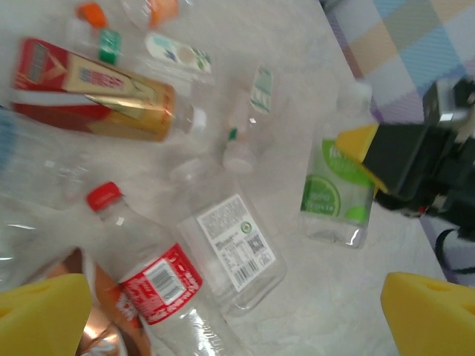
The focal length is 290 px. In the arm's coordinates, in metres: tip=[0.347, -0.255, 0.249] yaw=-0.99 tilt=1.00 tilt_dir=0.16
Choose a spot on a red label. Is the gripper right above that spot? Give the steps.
Red label: at (165, 285)
Where the gripper would land: (116, 301)
Offset right in the picture ≈ 0.035 m
Offset up in the picture ≈ 0.012 m
Picture right, in the arm's axes = (cos(yaw), sin(yaw)) = (cos(-0.99), sin(-0.99)) = (0.549, -0.836)
Picture up, in the arm's axes = (-sin(yaw), cos(yaw)) = (0.836, 0.549)
Move = offset right * picture right + offset up * picture up = 0.035 * (0.549, -0.836) + 0.012 * (0.836, 0.549) = (0.029, -0.023) m
Goal = tip + move = (0.347, -0.255) + (0.029, -0.023) = (0.376, -0.278) m
Length of the move = sqrt(0.029^2 + (-0.023)^2) = 0.037 m
Lined up (within 0.02 m)? 0.037 >= 0.02, so no
